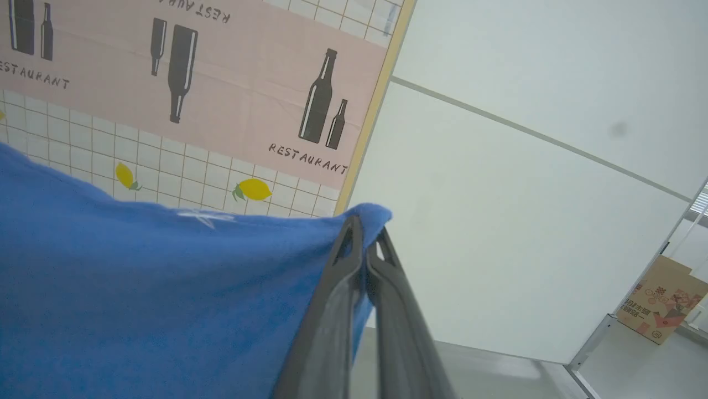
How much distance separates the camera from the cardboard box near (x=658, y=298)? Round it.
175 centimeters

Tell me if the surface at (x=277, y=35) is farther away than the surface at (x=636, y=231).
no

How far does the pale wall near (x=526, y=194) sit from the cardboard box near (x=658, y=298)? Round it.
193 centimeters

What is the depth value of the surface at (x=557, y=103)? Round it.
74 centimeters

The surface at (x=636, y=231) and the surface at (x=60, y=101): distance? Round it.
168 centimeters

hey which is further back, the surface at (x=102, y=169) or the surface at (x=450, y=167)
the surface at (x=450, y=167)

What is the depth value of the pale wall near (x=526, y=194)? Round it.
83 centimeters

